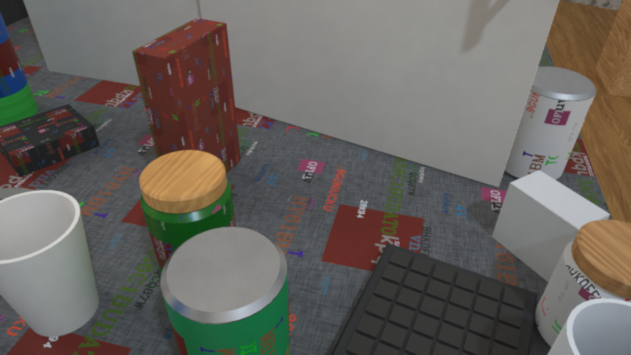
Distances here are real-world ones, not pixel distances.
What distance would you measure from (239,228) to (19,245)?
0.190m

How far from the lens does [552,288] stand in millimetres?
344

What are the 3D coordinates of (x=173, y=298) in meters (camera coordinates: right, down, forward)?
(-0.078, 0.067, 0.257)

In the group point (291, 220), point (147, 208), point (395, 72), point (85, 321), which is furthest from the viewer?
point (395, 72)

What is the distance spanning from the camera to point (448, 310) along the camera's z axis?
36.4 centimetres

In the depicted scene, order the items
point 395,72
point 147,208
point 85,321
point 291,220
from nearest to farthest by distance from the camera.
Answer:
point 147,208
point 85,321
point 291,220
point 395,72

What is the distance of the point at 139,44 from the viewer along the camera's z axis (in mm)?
655

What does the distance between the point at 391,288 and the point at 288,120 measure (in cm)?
29.9

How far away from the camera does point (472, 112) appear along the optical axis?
18.84 inches

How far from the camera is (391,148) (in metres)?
0.553

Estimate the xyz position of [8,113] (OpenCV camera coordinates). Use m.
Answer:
(-0.391, -0.081, 0.594)

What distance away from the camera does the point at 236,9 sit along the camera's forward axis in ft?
1.822

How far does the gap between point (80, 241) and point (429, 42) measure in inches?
14.09

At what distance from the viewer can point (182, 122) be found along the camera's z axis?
0.426 m

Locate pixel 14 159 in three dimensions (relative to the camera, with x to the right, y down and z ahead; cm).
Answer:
(-32.6, -1.9, 50.5)

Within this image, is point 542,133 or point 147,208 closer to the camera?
point 147,208

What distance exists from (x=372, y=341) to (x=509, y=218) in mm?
180

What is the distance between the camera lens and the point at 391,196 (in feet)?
1.642

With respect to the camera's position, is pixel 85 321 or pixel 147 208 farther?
pixel 85 321

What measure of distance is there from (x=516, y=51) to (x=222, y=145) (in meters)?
0.305

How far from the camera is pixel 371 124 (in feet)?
1.799

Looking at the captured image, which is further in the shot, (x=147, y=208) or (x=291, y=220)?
(x=291, y=220)

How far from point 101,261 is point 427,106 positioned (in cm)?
35.7
